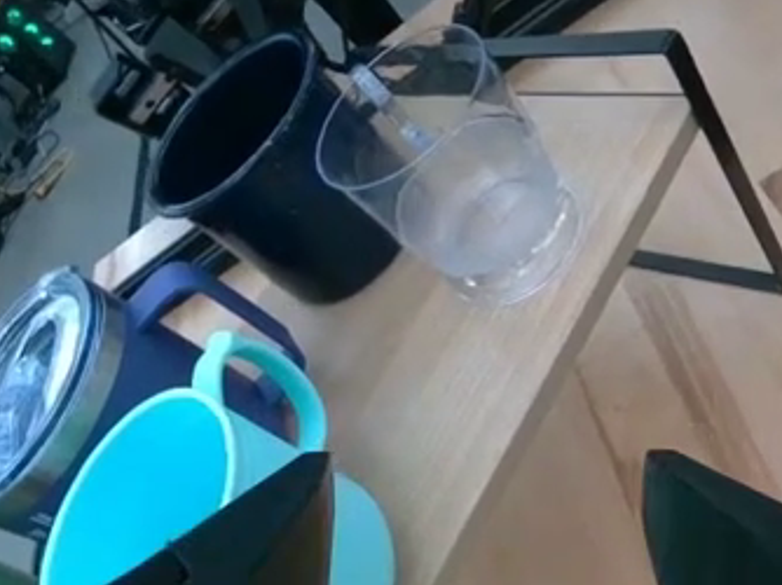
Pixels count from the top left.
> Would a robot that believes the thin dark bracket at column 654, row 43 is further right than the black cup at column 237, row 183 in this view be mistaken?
no
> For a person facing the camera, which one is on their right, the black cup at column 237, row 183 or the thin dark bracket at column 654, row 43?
the black cup
